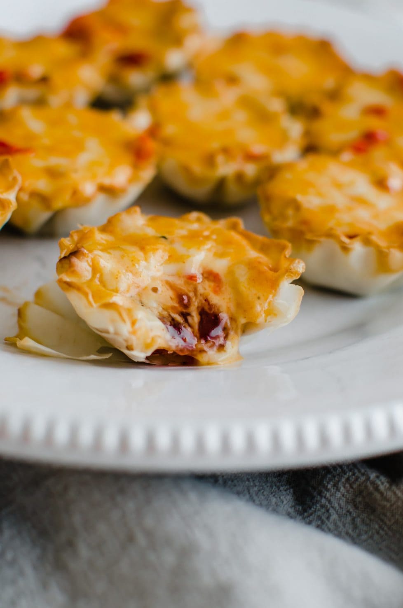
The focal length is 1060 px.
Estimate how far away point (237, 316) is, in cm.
18.0
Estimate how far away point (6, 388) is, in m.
0.16
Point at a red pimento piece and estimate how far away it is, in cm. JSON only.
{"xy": [369, 140], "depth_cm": 23.3}
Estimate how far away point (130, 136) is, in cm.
22.6
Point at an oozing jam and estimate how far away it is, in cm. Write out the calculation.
Location: (200, 334)
Endpoints: (168, 334), (228, 326)
Apparent size = sqrt((228 - 168)**2 + (334 - 326)**2) = 61 px
Actual size ~ 1.0 cm
Distance from the camera = focal length * actual size / apparent size = 1060 * 1.0 / 61 = 17.4 cm
